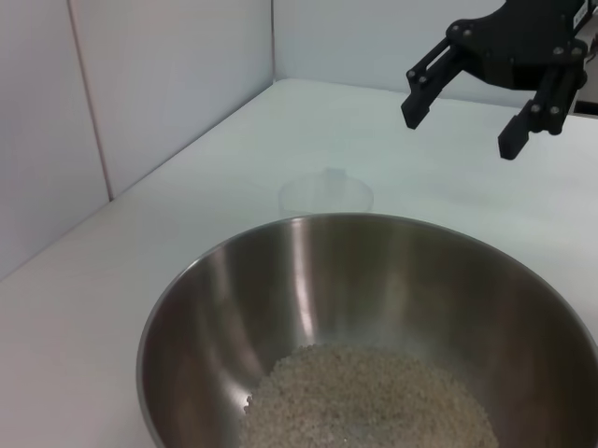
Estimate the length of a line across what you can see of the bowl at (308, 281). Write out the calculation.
True span ≈ 21.9 cm
Edge pixels: (143, 330), (587, 330)
Span in the image = 587 - 143 = 444 px
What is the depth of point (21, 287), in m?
0.453
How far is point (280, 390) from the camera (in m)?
0.356
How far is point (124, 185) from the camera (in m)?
0.574
